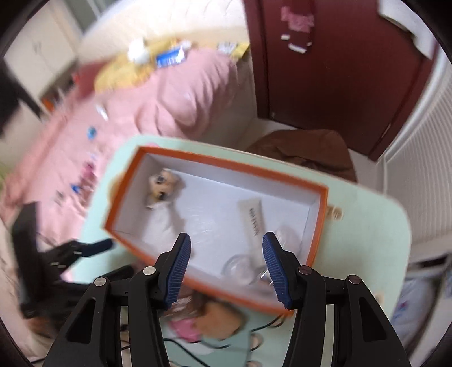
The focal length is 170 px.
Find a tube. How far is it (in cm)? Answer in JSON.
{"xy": [254, 223], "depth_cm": 17.6}
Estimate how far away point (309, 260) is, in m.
0.120
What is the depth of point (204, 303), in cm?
15.3
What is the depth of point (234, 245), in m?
0.174
